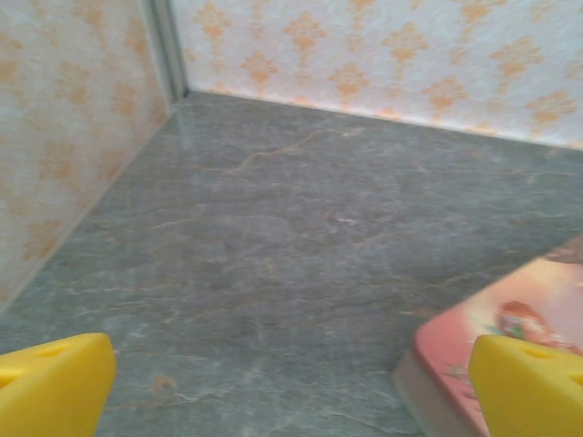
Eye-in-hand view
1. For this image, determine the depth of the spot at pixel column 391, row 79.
I'd estimate 20.7 in.
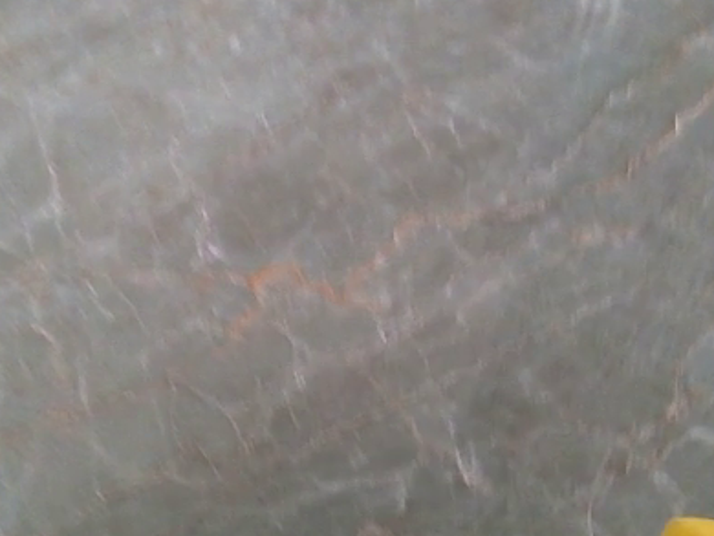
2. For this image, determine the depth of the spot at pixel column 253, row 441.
I'd estimate 7.2 in.
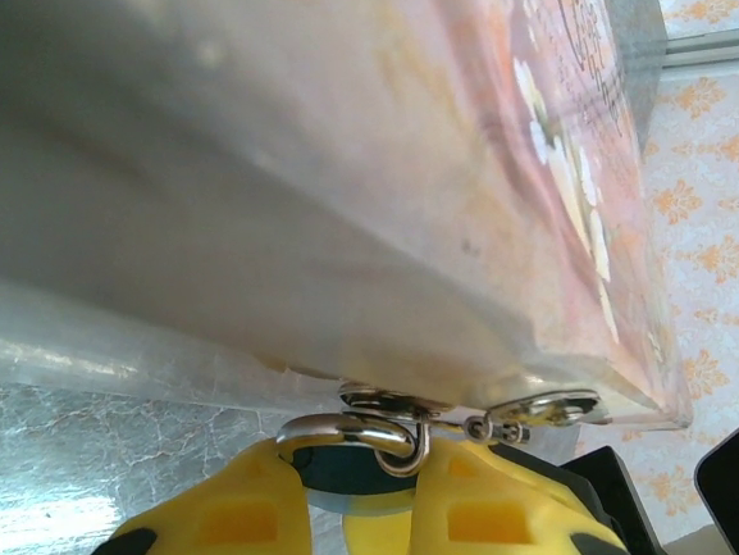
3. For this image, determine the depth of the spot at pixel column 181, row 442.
I'd estimate 7.0 in.
